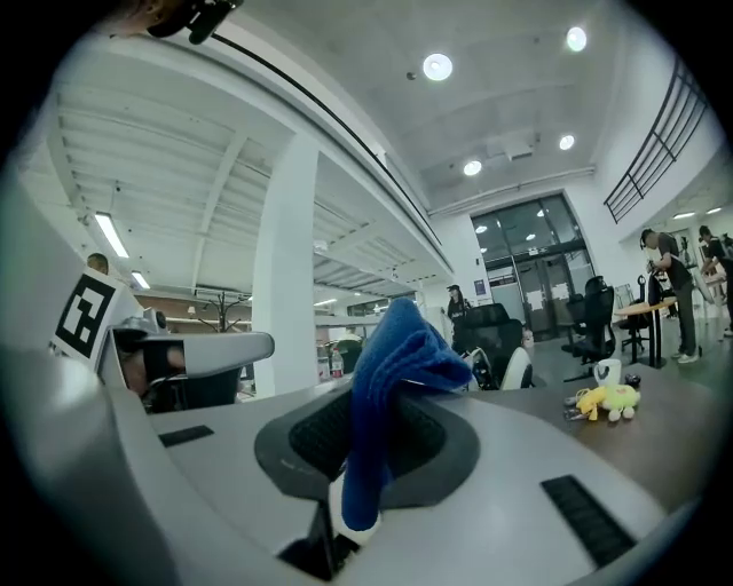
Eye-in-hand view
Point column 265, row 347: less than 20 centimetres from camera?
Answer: Yes
